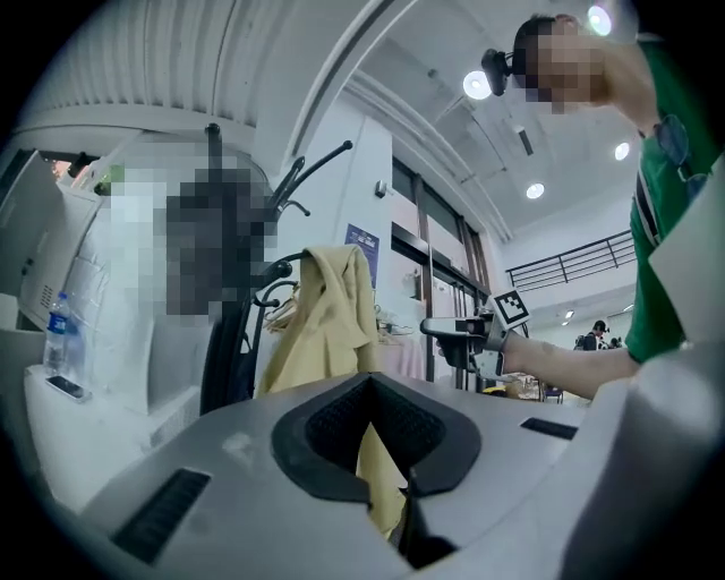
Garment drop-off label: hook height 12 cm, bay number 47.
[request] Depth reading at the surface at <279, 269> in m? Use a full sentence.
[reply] Along the camera's viewing axis, the surface at <279, 269> is 0.20 metres out.
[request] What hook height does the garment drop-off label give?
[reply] The label gives a hook height of 12 cm.
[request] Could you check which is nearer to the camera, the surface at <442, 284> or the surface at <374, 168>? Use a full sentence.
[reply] Measured from the camera, the closer of the surface at <442, 284> and the surface at <374, 168> is the surface at <374, 168>.
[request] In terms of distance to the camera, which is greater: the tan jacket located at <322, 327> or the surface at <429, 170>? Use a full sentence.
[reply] Of the pair the tan jacket located at <322, 327> and the surface at <429, 170>, the one farther out is the surface at <429, 170>.
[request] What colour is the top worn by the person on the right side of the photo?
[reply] The person's top is green.
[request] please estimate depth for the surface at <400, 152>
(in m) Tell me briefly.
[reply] The scene depth at the surface at <400, 152> is 2.59 metres.
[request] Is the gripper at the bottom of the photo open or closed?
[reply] The gripper is open, with a gap between its jaws.
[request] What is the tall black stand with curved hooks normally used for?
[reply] Hanging coats and other clothing.
